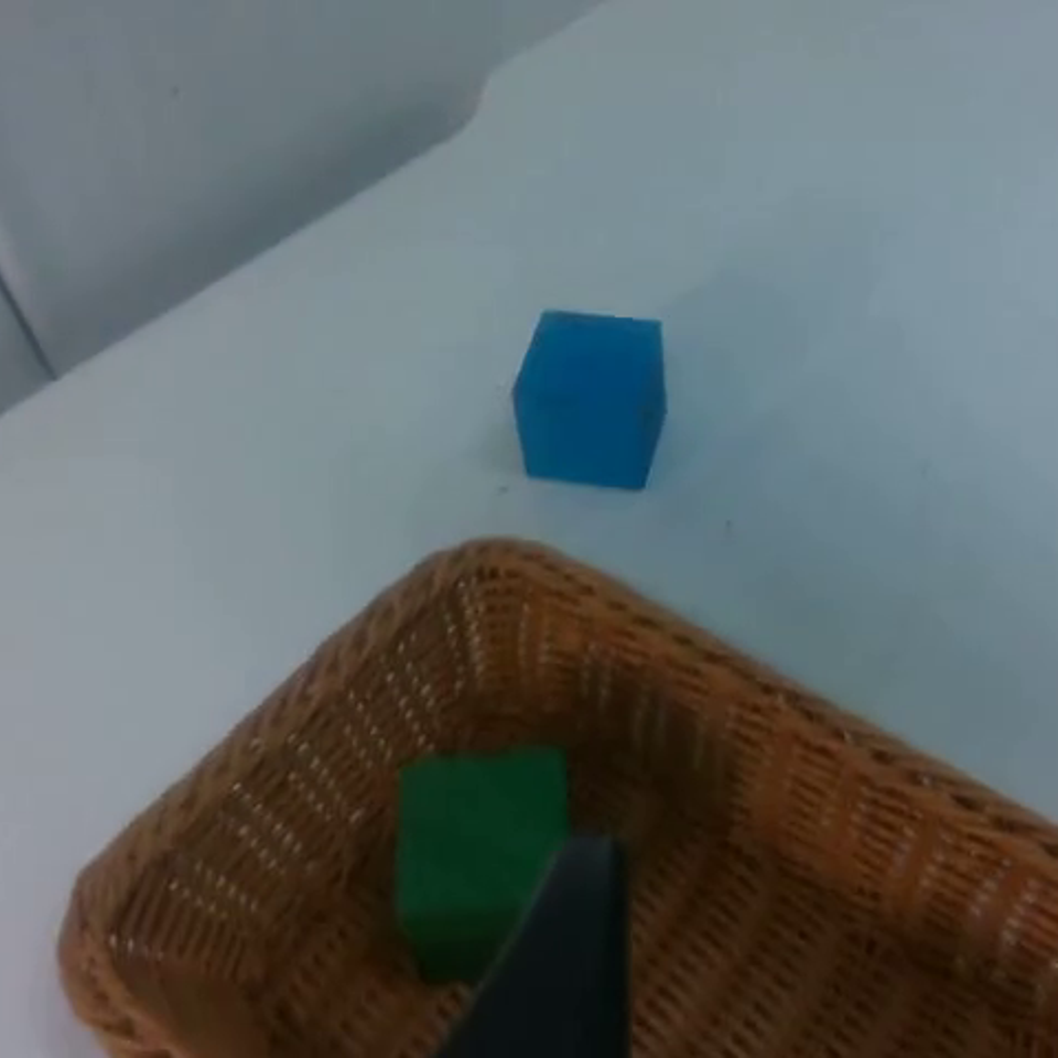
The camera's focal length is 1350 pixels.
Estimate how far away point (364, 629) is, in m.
0.43
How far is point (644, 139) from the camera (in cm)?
71.4
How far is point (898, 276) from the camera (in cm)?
62.3
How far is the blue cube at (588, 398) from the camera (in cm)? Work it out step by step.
Actual size: about 6.7 cm
Opposite edges: (580, 483), (597, 316)
Size in the image = sqrt((597 - 580)^2 + (483 - 316)^2) = 168 px
Depth = focal length * actual size / size in the image = 1350 * 6.7 / 168 = 53.8 cm
